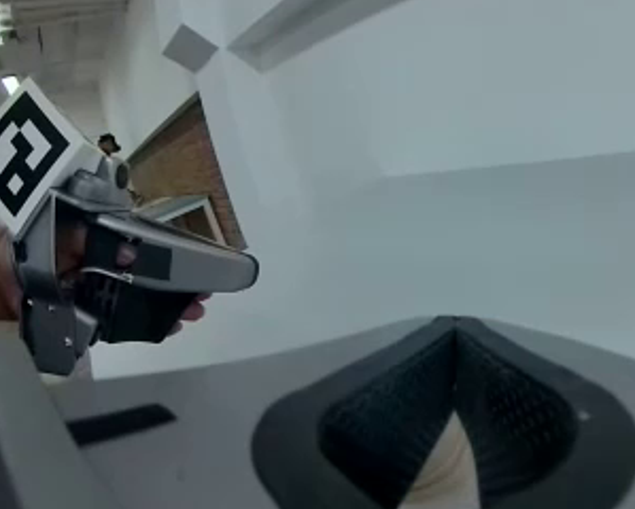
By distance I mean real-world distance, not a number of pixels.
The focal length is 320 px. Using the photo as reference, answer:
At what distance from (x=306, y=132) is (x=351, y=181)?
1.082 ft

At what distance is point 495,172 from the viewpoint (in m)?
0.783

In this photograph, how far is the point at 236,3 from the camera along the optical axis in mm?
1236

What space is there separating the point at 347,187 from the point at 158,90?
2.259 metres

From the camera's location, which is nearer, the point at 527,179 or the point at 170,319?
the point at 170,319

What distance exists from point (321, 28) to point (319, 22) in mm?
31

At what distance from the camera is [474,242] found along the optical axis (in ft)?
1.625

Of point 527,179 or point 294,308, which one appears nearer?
point 294,308

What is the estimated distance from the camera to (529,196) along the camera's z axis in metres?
0.554

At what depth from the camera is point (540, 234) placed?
418mm

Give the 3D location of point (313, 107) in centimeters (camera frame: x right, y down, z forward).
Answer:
(-5.0, -63.6, 136.3)

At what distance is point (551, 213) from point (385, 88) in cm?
79.4

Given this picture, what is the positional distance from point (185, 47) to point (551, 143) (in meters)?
1.759

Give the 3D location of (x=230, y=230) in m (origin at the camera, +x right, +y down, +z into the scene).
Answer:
(-0.743, -0.191, 2.925)

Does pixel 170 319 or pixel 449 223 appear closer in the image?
pixel 170 319

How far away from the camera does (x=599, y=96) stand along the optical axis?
508 mm

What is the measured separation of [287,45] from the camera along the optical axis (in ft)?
4.313

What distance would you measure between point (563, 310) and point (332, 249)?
514mm

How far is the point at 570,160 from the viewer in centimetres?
64.0

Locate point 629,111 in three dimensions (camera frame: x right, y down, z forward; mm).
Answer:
(734, -319, 467)

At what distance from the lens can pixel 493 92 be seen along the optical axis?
731 millimetres

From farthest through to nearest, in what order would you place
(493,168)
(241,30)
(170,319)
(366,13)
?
(241,30), (366,13), (493,168), (170,319)

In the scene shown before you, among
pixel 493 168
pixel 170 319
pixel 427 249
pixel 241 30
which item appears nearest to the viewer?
pixel 170 319
